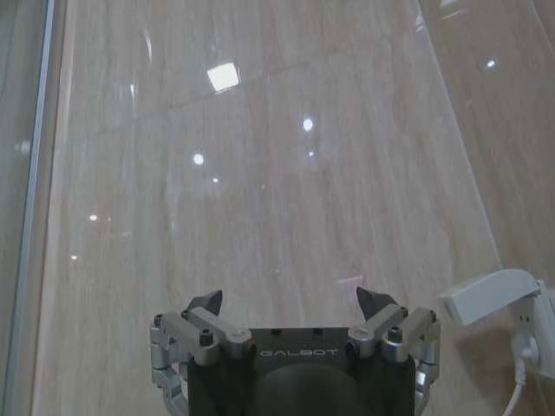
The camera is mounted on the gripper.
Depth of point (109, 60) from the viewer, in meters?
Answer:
Maybe 0.829 m.
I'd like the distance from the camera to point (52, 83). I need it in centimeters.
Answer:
Estimated at 83.2 cm.
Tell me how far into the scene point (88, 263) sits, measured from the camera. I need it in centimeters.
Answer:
That's 67.9 cm.
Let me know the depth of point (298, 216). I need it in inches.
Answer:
Close to 23.8 in.
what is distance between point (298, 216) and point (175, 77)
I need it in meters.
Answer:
Looks like 0.457 m.
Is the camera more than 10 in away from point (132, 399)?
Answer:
yes
